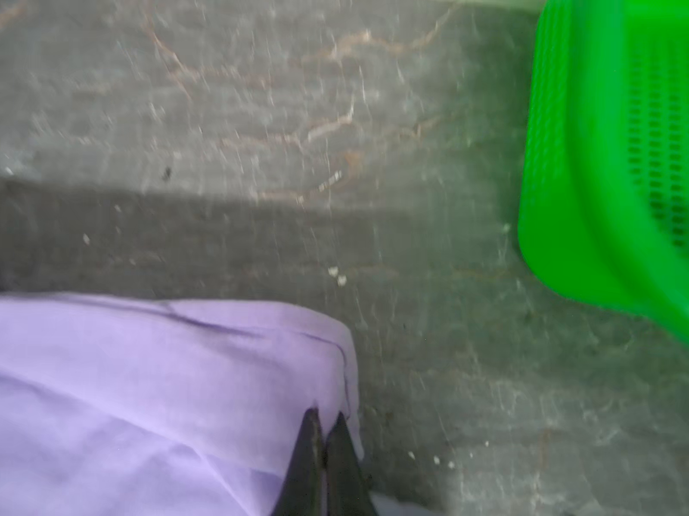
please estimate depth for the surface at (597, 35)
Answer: Roughly 9.7 centimetres
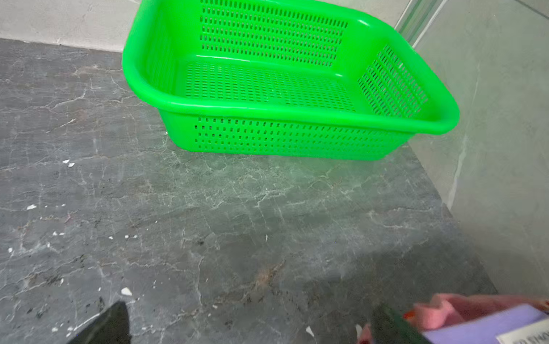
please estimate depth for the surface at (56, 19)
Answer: Roughly 33.7 centimetres
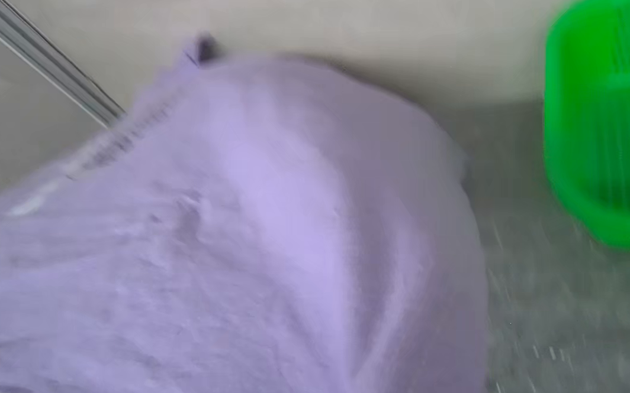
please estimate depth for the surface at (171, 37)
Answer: Roughly 62.6 centimetres
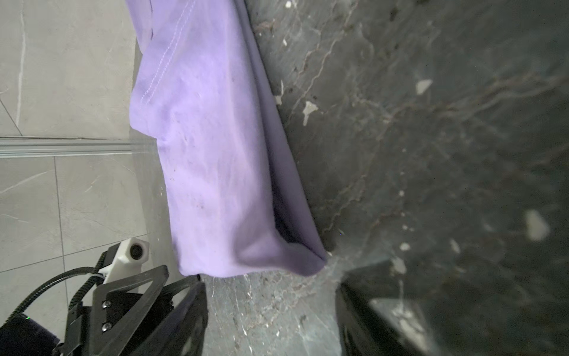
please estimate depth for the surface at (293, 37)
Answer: Roughly 9.9 centimetres
